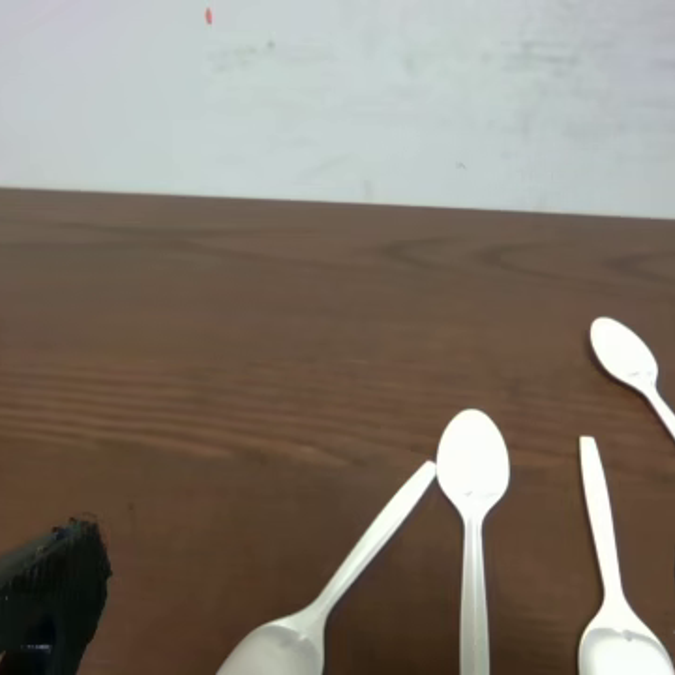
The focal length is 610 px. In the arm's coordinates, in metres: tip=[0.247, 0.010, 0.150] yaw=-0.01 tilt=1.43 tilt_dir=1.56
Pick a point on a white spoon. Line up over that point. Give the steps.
White spoon: at (625, 355)
Where the gripper would land: below the picture
Offset right in the picture ≈ 0.160 m
Offset up in the picture ≈ 0.261 m
Picture right, in the arm's axes = (cos(yaw), sin(yaw)) = (cos(-0.01), sin(-0.01)) = (1.000, -0.010)
Picture up, in the arm's axes = (-sin(yaw), cos(yaw)) = (0.010, 1.000)
Move = offset right × picture right + offset up × picture up = 0.160 × (1.000, -0.010) + 0.261 × (0.010, 1.000) = (0.163, 0.259) m
Target = tip + move = (0.247, 0.010) + (0.163, 0.259) = (0.410, 0.269) m
Distance to move = √(0.163² + 0.259²) = 0.306 m
Lined up before the move (within 0.02 m)? 0.306 ≥ 0.02, so no
